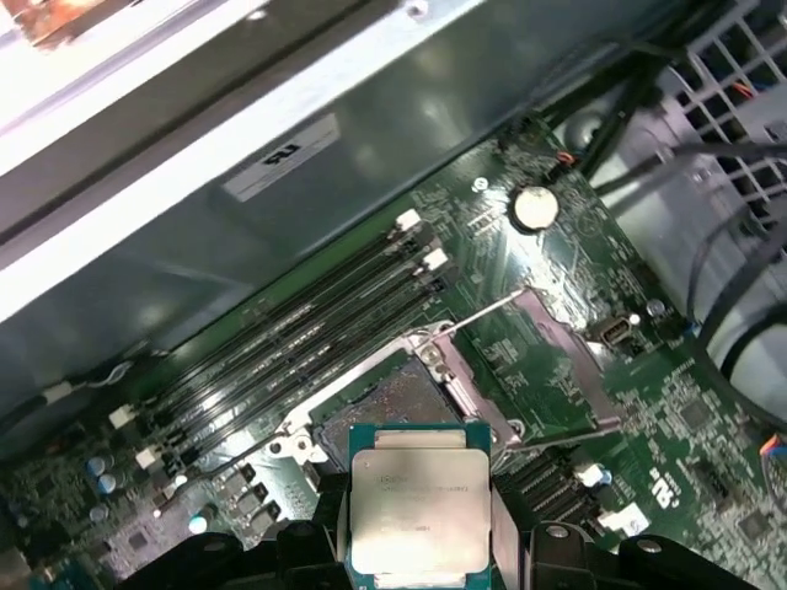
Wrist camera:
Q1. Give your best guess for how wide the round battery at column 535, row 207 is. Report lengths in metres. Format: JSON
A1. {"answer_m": 0.022}

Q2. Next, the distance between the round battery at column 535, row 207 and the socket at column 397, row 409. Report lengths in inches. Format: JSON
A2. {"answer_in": 4.4}

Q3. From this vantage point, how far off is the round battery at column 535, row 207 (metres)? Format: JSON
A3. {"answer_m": 0.224}

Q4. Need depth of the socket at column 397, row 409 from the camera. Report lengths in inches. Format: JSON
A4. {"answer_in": 8.7}

